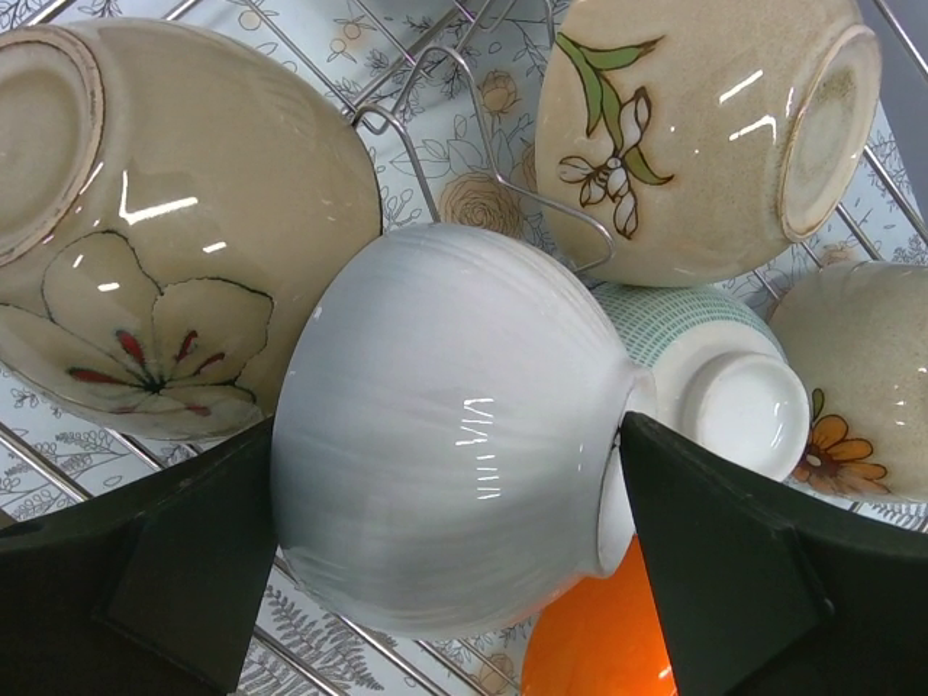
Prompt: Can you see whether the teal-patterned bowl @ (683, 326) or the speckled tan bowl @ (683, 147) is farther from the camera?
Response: The teal-patterned bowl

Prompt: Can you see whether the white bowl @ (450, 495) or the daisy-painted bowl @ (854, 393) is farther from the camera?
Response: The daisy-painted bowl

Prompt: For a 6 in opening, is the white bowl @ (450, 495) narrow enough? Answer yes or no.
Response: Yes

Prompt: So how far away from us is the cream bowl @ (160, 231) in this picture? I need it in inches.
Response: 4.4 in

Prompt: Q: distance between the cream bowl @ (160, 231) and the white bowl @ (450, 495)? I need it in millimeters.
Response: 76 mm

